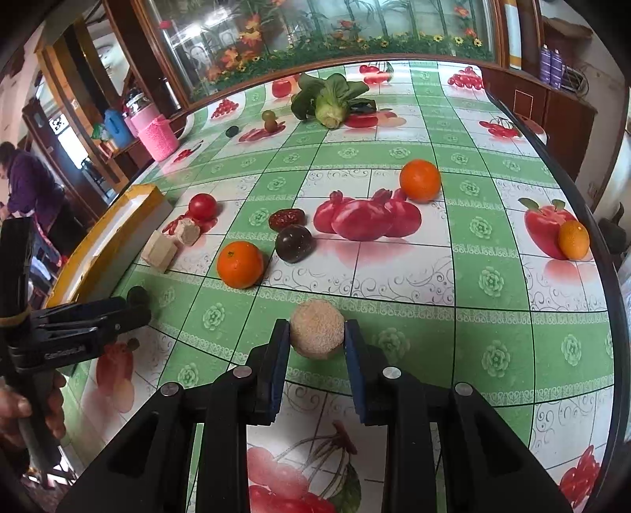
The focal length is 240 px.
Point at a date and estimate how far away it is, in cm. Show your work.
Location: (287, 218)
Edges: (268, 223), (304, 214)
Apparent span = √((304 - 268)² + (223 - 214)²) = 37 px
Real span ≈ 3.1 cm
Distance = focal length · real span / apparent span = 240 · 3.1 / 37 = 20.1 cm
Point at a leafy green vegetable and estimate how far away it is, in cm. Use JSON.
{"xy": [327, 101], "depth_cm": 28.6}
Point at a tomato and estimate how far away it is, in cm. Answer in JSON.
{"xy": [202, 206], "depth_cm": 22.4}
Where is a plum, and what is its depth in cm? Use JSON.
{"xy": [294, 244], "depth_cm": 16.7}
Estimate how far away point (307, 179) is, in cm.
23.8
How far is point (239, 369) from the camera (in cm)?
7.9
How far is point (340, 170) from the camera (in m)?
0.235
